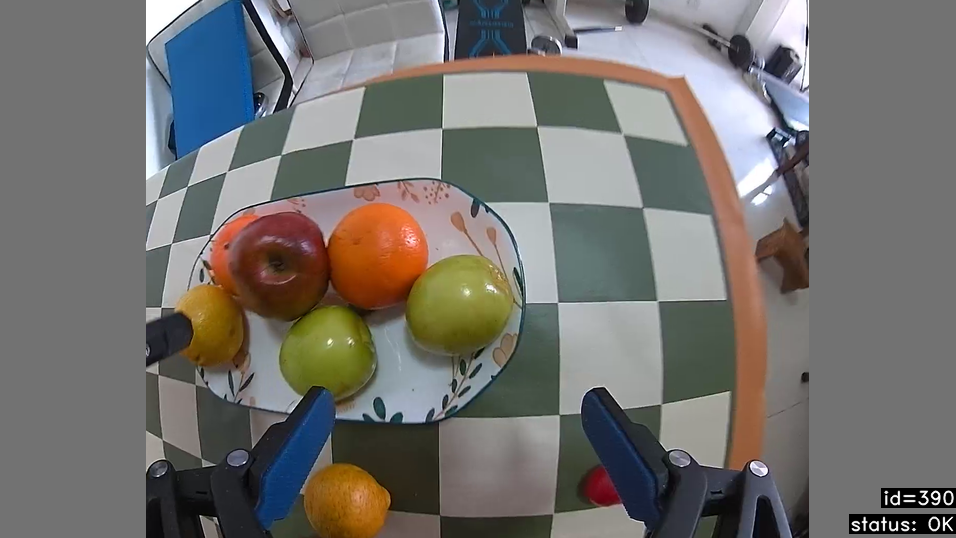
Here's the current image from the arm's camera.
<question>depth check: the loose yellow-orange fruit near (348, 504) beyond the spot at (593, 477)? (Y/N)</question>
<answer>N.</answer>
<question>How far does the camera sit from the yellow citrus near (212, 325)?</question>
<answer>About 0.159 m.</answer>
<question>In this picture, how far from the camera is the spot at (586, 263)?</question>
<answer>About 0.218 m.</answer>
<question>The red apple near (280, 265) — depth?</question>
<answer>About 0.141 m.</answer>
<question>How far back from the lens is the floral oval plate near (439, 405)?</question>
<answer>About 0.173 m.</answer>
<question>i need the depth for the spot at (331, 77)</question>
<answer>About 0.692 m.</answer>
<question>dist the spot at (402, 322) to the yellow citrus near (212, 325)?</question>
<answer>About 0.135 m.</answer>
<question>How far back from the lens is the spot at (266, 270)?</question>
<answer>About 0.138 m.</answer>
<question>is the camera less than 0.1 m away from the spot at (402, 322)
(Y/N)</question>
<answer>N.</answer>
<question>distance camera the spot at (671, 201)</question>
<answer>About 0.231 m.</answer>
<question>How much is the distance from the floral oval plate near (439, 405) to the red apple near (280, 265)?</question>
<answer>About 0.118 m.</answer>
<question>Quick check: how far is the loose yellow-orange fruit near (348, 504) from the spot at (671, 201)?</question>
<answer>About 0.318 m.</answer>
